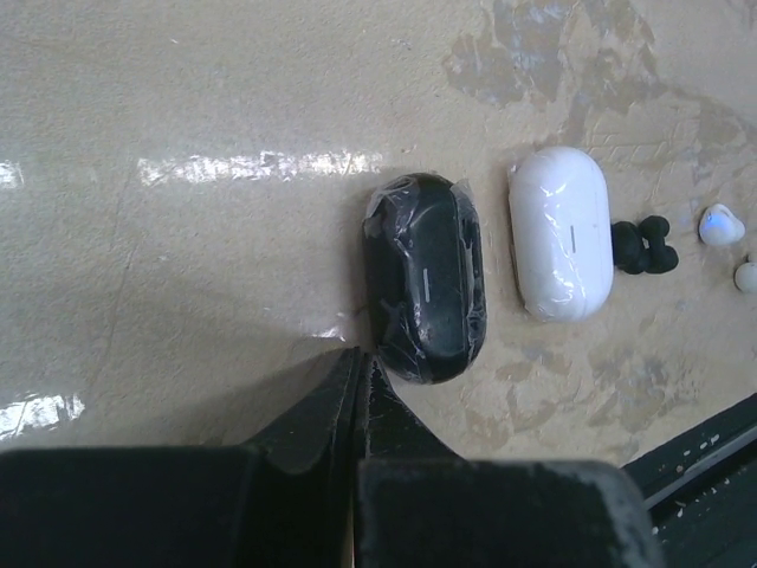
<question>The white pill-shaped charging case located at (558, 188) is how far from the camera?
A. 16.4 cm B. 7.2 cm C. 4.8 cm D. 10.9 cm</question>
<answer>A</answer>
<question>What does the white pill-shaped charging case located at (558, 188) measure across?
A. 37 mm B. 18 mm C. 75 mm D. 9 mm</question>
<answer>A</answer>
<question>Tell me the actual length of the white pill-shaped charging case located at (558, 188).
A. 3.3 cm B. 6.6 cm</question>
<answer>B</answer>
